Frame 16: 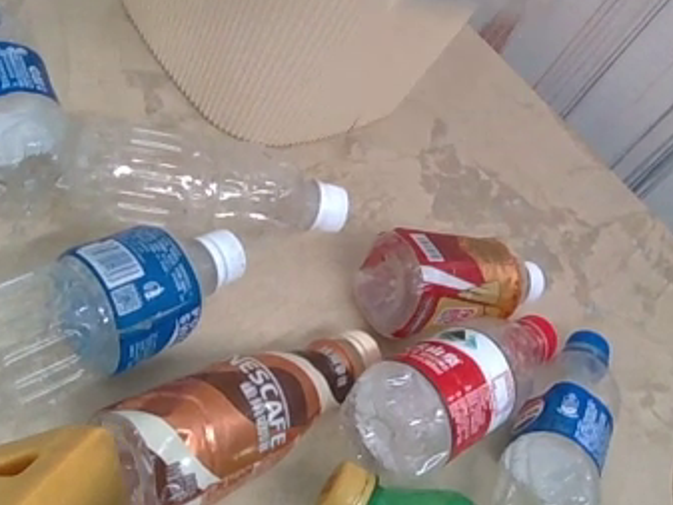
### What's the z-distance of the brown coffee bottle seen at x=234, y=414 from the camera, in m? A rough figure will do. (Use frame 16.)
0.34

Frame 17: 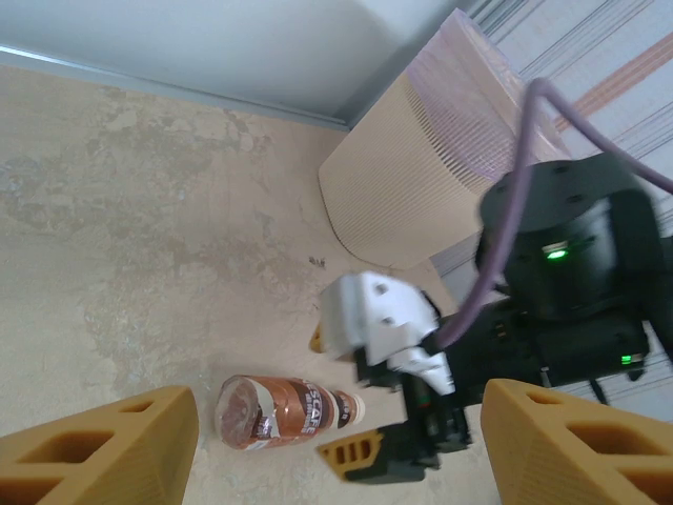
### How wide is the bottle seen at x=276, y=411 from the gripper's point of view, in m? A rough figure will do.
0.05

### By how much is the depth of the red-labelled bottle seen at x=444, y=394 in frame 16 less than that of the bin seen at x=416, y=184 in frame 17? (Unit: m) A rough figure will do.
0.13

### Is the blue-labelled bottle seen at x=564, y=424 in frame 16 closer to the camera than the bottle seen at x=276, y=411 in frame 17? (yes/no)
No

